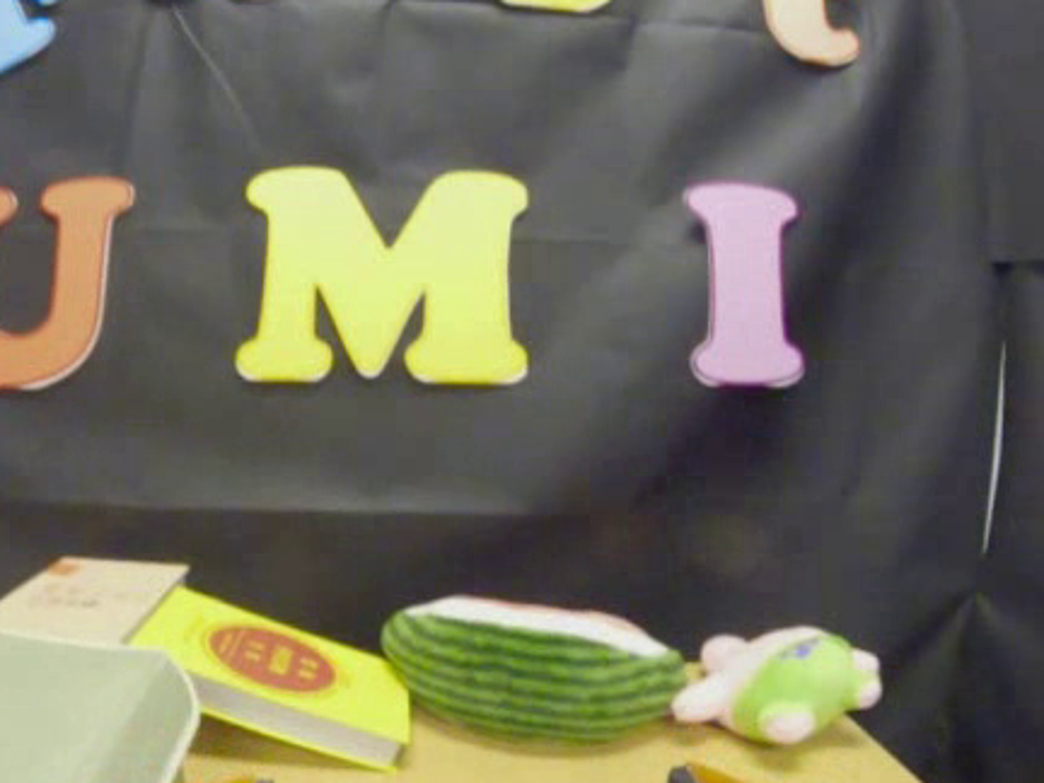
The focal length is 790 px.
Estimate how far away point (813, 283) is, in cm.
96.0
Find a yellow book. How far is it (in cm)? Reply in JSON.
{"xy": [279, 675], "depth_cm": 71.8}
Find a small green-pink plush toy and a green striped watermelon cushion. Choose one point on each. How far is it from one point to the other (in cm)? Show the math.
Small green-pink plush toy: at (786, 682), depth: about 68.0 cm
Green striped watermelon cushion: at (528, 668), depth: about 71.5 cm
Offset in the image plane: about 24.4 cm
Depth offset = 71.5 - 68.0 = 3.5 cm
Straight-line distance = sqrt(offset in the image plane^2 + depth offset^2) = sqrt(24.4^2 + 3.5^2) = 24.6 cm
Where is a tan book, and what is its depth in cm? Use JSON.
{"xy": [80, 595], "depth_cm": 77.0}
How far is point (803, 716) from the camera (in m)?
0.664
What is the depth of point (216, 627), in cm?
76.5
